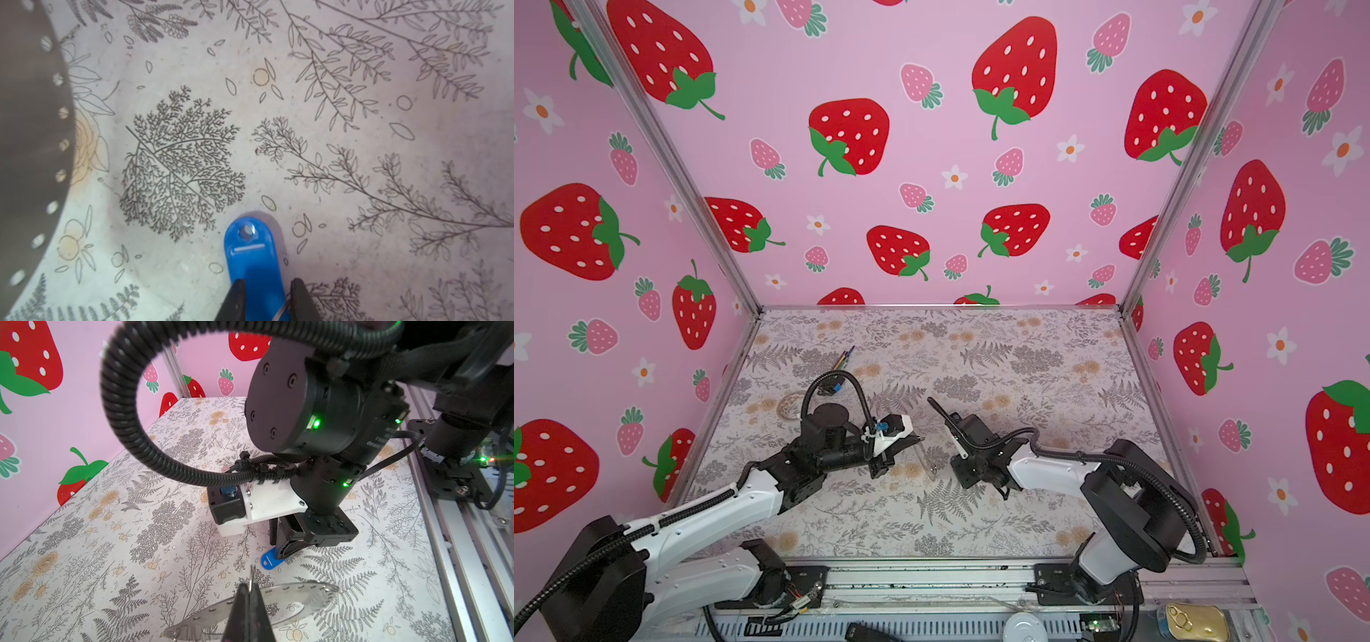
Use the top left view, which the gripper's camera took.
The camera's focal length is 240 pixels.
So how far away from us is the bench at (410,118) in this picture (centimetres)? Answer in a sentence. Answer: The bench at (410,118) lies at roughly 9.7 centimetres from the camera.
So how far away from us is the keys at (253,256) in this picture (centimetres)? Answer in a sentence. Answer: The keys at (253,256) lies at roughly 9.8 centimetres from the camera.
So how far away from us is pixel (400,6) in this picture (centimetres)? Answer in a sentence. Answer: Pixel (400,6) lies at roughly 9.9 centimetres from the camera.
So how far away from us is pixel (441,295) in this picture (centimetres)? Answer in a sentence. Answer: Pixel (441,295) lies at roughly 9.3 centimetres from the camera.
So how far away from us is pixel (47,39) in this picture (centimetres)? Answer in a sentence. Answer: Pixel (47,39) lies at roughly 11.9 centimetres from the camera.
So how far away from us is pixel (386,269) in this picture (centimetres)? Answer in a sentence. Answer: Pixel (386,269) lies at roughly 9.6 centimetres from the camera.
